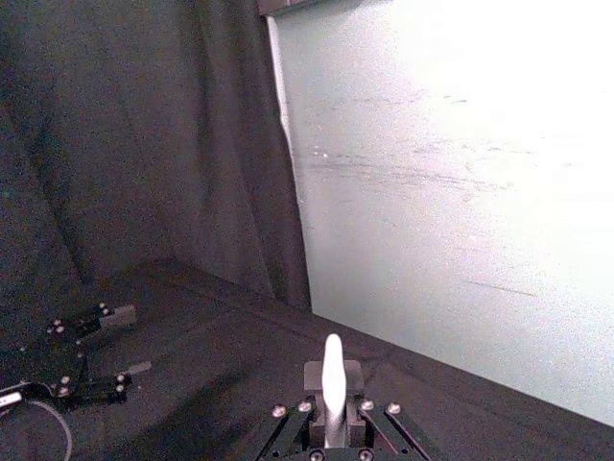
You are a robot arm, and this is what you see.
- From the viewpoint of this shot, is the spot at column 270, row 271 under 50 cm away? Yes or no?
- no
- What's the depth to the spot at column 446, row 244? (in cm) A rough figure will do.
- 73 cm
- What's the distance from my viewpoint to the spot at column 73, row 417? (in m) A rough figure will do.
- 0.44 m
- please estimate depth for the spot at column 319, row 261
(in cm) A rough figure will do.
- 98 cm
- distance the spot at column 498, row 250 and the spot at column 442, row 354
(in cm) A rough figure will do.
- 29 cm
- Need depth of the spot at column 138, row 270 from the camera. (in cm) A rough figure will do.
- 81 cm
